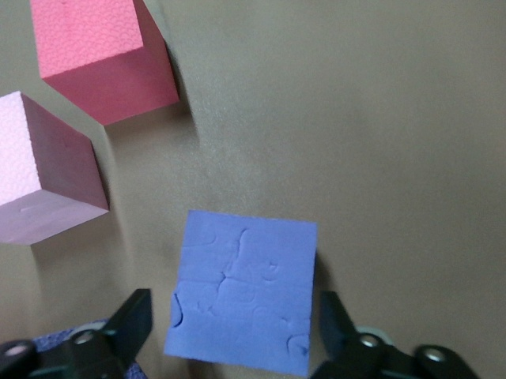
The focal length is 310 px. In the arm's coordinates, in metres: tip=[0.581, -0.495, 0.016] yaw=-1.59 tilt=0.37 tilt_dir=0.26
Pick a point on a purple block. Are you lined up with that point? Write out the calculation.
Purple block: at (241, 311)
Where the gripper would land: (236, 308)
Error right in the image ≈ 0.009 m
Error up in the image ≈ 0.002 m
Image right, in the arm's axes = (cos(yaw), sin(yaw)) = (cos(-1.59), sin(-1.59)) = (-0.019, -1.000)
Image up, in the arm's axes = (-sin(yaw), cos(yaw)) = (1.000, -0.019)
Move = error right × image right + error up × image up = 0.009 × (-0.019, -1.000) + 0.002 × (1.000, -0.019) = (0.002, -0.009) m
Goal = tip + move = (0.581, -0.495) + (0.002, -0.009) = (0.583, -0.504) m
Distance to move = √(0.002² + (-0.009)²) = 0.009 m
Lined up (within 0.02 m)? 0.009 < 0.02, so yes
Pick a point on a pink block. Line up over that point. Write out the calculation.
Pink block: at (51, 193)
Where the gripper would land: (236, 308)
Error right in the image ≈ -0.088 m
Error up in the image ≈ 0.058 m
Image right, in the arm's axes = (cos(yaw), sin(yaw)) = (cos(-1.59), sin(-1.59)) = (-0.019, -1.000)
Image up, in the arm's axes = (-sin(yaw), cos(yaw)) = (1.000, -0.019)
Move = error right × image right + error up × image up = -0.088 × (-0.019, -1.000) + 0.058 × (1.000, -0.019) = (0.060, 0.087) m
Goal = tip + move = (0.581, -0.495) + (0.060, 0.087) = (0.641, -0.408) m
Distance to move = √(0.060² + 0.087²) = 0.106 m
Lined up already (within 0.02 m)? 0.106 ≥ 0.02, so no
